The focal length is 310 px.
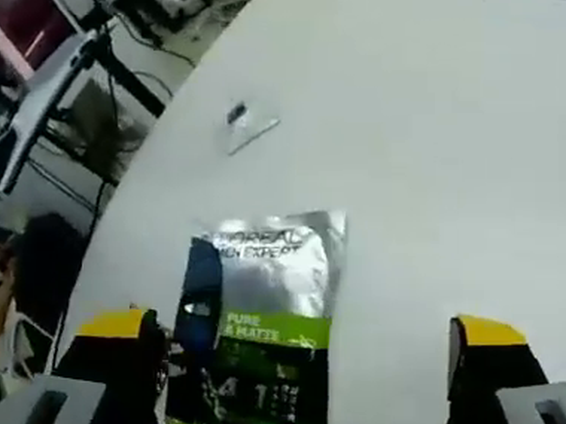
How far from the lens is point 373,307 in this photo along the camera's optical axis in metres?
0.152

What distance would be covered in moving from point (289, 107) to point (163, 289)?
0.179m

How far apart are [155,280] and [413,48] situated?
0.282 m

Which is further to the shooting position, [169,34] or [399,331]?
[169,34]

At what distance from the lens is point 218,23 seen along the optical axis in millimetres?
2289

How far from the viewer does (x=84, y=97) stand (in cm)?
136.3

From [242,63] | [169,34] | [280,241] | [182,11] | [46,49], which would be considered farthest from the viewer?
[169,34]

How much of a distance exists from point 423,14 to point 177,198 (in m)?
0.285

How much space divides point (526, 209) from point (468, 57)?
13.0cm

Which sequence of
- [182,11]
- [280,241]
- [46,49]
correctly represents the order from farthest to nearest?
[182,11], [46,49], [280,241]

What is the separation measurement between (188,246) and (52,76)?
1.173 feet

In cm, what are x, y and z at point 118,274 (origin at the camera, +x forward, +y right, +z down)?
(26.4, -15.4, 6.2)

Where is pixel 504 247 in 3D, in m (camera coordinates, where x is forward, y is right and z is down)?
(0.130, 0.110, 0.021)

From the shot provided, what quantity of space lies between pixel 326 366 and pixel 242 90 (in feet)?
0.858

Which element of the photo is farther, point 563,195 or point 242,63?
point 242,63

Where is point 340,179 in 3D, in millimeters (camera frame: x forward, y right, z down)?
(196, 36, -20)

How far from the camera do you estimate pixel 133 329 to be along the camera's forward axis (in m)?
0.092

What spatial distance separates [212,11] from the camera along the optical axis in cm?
228.0

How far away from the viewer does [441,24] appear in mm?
213

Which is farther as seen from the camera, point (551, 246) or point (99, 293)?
point (99, 293)

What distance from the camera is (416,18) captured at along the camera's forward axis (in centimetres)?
23.2

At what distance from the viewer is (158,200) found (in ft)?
0.926

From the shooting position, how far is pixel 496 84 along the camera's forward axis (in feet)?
0.545
